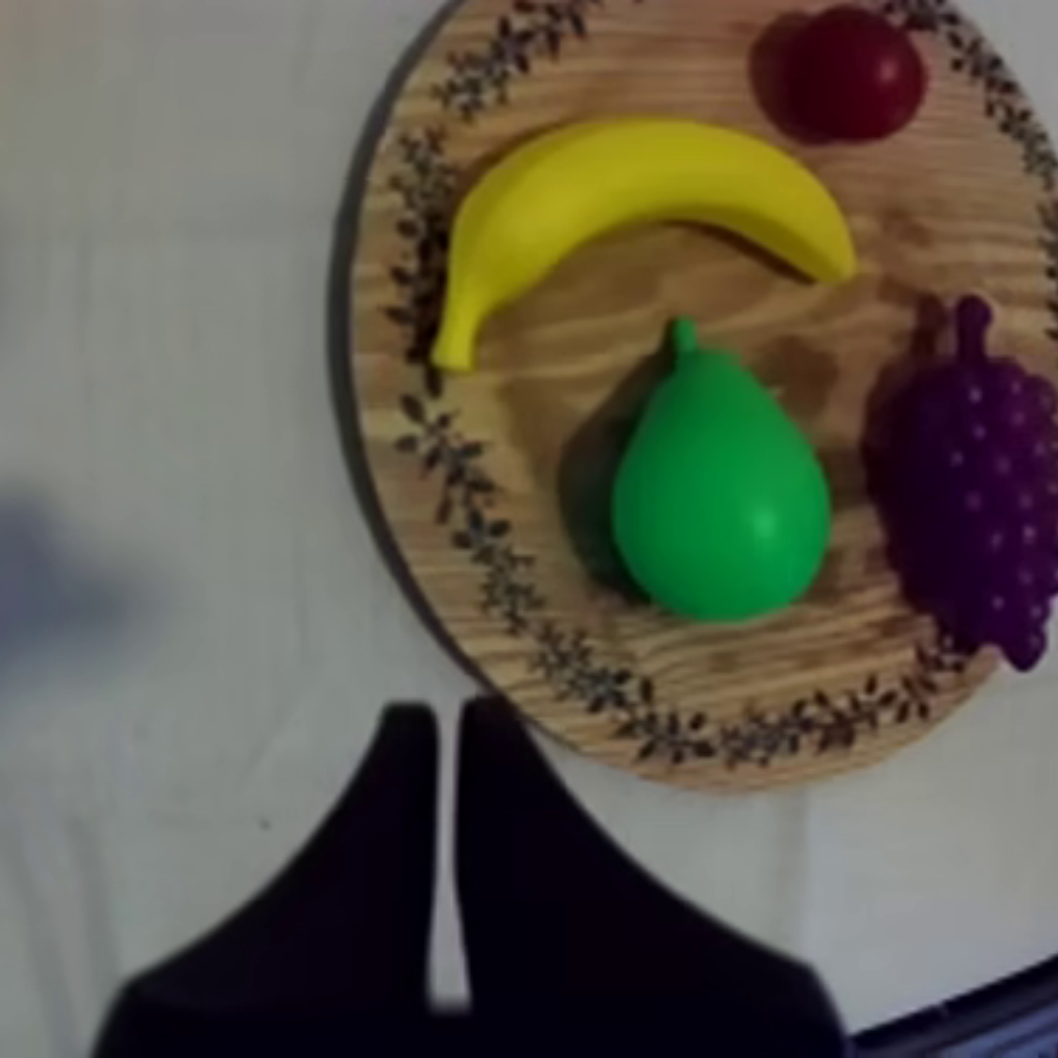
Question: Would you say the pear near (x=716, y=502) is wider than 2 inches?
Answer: Yep.

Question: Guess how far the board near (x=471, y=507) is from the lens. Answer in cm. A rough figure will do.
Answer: Roughly 35 centimetres.

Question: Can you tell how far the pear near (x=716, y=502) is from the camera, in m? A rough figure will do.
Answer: That's 0.32 metres.

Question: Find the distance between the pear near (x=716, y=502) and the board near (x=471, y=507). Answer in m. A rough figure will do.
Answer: I get 0.08 metres.

